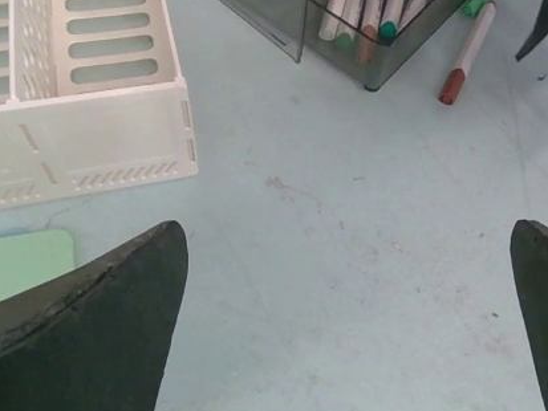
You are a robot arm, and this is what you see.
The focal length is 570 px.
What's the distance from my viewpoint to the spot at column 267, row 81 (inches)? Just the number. 16.5
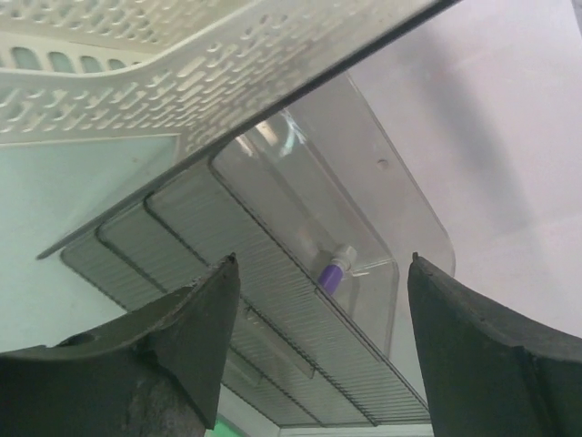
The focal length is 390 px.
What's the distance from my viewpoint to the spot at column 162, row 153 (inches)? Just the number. 14.1
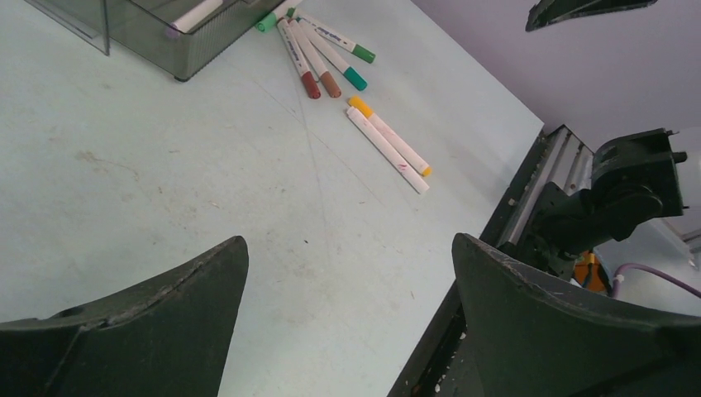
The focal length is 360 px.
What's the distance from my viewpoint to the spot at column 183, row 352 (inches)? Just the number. 3.7
